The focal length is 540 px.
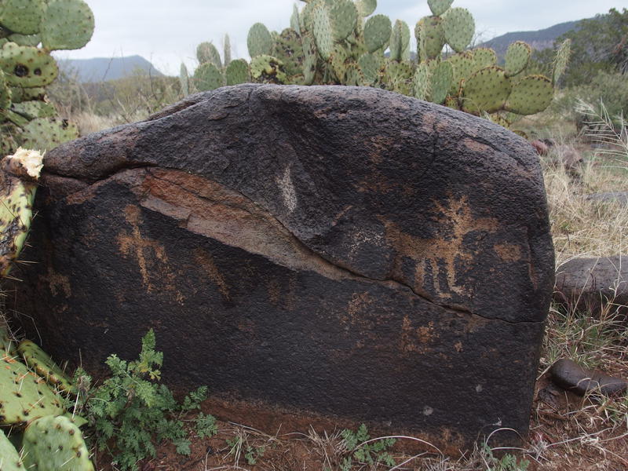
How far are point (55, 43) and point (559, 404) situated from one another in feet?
12.8

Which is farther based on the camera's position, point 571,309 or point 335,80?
point 335,80

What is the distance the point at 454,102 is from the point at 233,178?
3.47 meters

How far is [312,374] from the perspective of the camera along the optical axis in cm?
219

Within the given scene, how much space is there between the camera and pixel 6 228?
199 centimetres

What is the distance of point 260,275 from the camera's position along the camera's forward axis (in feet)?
6.96

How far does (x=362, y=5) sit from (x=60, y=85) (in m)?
5.57

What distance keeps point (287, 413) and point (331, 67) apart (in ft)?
11.0

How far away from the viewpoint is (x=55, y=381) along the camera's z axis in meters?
2.18

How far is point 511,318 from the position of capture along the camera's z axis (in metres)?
2.01

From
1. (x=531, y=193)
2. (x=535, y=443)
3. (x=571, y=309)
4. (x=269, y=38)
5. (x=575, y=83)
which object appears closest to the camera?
(x=531, y=193)

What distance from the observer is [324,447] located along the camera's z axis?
2.14 meters

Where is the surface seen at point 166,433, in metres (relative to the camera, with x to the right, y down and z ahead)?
(-0.60, 0.80, 2.18)

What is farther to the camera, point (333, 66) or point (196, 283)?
point (333, 66)

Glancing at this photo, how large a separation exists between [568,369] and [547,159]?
13.1ft

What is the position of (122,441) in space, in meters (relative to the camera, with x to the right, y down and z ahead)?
(-0.74, 0.80, 2.08)

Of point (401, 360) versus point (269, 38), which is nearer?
point (401, 360)

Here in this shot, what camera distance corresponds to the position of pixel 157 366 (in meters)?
2.30

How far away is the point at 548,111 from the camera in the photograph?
436 inches

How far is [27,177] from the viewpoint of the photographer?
2.13 m

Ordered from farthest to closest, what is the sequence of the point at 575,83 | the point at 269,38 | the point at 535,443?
the point at 575,83, the point at 269,38, the point at 535,443

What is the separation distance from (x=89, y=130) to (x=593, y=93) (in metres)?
8.82

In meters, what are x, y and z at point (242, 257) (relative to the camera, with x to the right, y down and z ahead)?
(-0.28, 0.09, 2.11)
